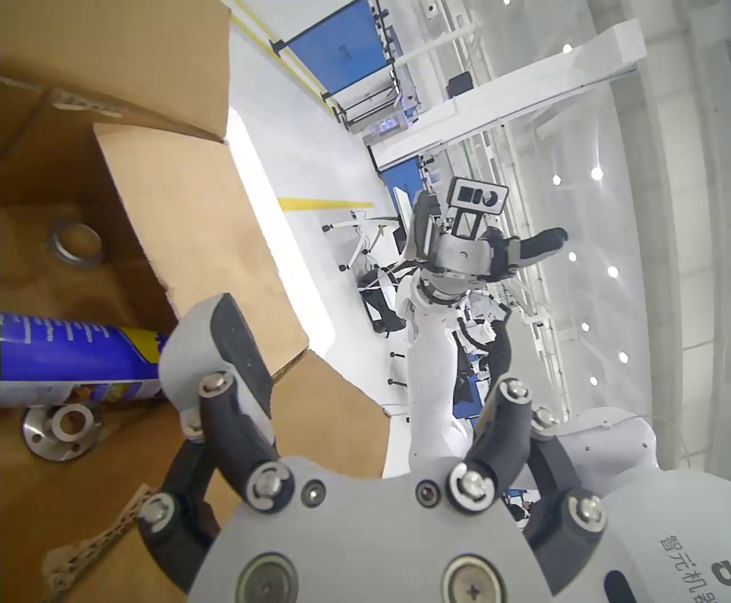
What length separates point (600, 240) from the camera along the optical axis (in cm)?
602.8

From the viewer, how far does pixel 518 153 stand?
265.45 inches

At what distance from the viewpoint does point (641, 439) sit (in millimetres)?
344

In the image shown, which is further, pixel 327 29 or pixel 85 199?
pixel 327 29

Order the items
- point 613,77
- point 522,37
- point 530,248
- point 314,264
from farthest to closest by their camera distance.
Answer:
point 522,37 > point 613,77 > point 314,264 > point 530,248

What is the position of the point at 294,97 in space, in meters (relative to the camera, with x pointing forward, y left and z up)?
(2.920, 0.876, 2.246)

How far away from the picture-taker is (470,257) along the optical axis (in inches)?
11.11

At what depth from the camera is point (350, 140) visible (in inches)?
191.87

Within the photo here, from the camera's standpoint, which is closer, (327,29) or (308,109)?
(327,29)

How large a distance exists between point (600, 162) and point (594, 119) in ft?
2.931

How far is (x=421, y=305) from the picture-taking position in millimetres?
386

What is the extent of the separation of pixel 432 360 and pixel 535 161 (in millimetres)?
8343

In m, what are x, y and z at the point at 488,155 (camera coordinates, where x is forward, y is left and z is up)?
(6.880, -2.928, 3.739)

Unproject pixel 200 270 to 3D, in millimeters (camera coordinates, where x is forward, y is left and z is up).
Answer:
(214, 139, 25)

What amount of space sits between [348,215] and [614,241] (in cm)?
601.5

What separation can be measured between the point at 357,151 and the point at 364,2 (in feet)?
9.009

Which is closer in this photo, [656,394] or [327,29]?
[327,29]

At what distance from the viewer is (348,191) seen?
384.0 cm

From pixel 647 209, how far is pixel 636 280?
1.444 m

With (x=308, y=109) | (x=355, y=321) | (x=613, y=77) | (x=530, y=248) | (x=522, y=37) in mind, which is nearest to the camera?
(x=530, y=248)

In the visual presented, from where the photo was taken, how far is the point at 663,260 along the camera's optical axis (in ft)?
15.337

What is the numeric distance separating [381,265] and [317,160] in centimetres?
154.8

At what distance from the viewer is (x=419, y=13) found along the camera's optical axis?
5493 mm
